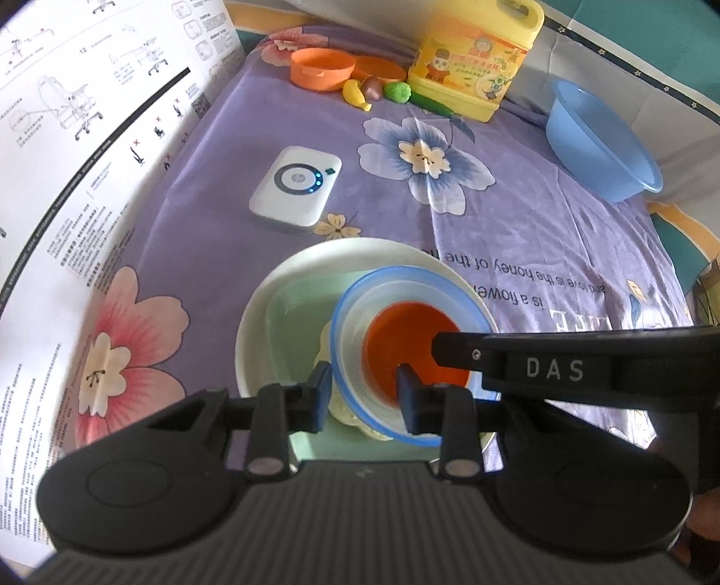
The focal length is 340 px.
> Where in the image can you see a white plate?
255,330
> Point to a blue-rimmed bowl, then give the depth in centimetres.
407,351, 17.1 cm
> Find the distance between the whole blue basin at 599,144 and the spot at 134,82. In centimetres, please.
61.0
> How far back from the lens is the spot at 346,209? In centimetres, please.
29.8
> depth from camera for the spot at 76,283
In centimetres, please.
20.2
